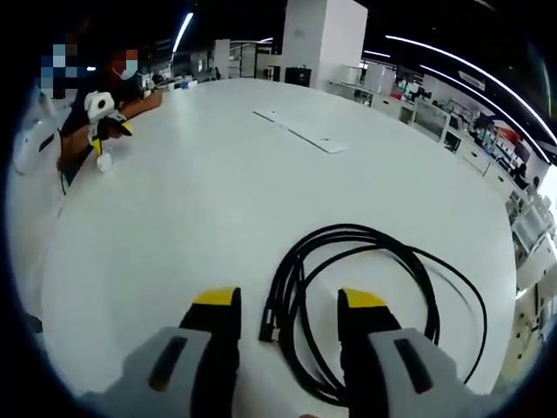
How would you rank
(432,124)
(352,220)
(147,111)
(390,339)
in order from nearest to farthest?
(390,339) < (352,220) < (147,111) < (432,124)

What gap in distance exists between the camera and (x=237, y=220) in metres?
0.176

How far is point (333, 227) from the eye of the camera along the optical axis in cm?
17.3

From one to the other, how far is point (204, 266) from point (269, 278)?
56mm

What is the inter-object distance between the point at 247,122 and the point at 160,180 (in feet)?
0.837

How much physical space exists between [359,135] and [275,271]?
1.226 feet

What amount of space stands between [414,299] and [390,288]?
29 millimetres

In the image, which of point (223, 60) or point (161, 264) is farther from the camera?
point (223, 60)

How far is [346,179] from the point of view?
0.791 ft

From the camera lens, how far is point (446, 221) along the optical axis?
199 mm

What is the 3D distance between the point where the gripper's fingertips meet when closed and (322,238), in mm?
50

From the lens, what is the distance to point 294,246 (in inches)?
6.07

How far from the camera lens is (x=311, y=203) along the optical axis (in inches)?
7.91

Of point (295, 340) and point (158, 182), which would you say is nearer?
point (295, 340)

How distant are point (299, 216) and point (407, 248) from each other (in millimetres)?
117

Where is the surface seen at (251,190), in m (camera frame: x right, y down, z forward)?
(-0.044, -0.025, 0.210)

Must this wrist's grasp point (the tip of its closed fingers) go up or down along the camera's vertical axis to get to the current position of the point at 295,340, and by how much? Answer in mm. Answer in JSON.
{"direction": "down", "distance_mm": 32}

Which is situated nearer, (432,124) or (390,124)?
(390,124)

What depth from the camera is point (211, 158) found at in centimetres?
25.8

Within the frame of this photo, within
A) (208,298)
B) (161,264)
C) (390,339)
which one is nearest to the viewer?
(390,339)

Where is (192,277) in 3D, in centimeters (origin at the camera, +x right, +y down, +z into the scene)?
(-7.9, 5.4, 12.8)

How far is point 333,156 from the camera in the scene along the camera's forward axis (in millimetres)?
288

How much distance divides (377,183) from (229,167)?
0.212 meters

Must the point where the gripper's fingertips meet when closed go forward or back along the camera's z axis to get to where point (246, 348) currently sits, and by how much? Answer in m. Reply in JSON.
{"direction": "back", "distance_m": 0.032}

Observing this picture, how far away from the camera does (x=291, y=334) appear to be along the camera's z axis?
0.320 ft

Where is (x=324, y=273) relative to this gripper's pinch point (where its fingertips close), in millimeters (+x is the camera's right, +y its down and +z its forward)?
(17, -5, 15)

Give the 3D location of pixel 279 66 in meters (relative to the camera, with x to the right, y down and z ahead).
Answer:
(-0.199, -2.950, 2.872)
